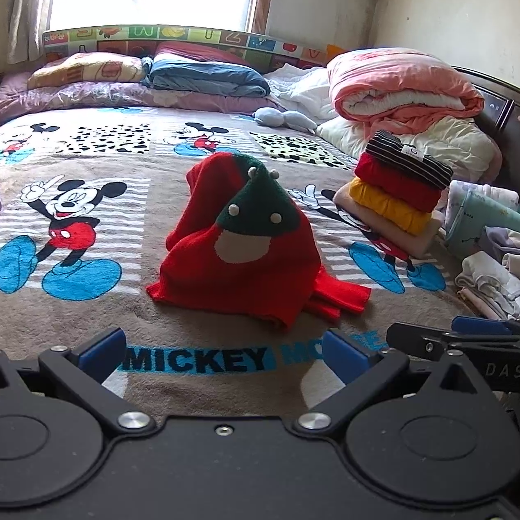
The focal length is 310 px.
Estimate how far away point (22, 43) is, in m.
1.091
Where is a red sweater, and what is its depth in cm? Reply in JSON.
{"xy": [244, 258], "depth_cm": 35.5}
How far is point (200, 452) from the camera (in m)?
0.049
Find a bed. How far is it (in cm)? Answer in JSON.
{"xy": [19, 323], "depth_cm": 30.4}
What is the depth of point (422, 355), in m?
0.151
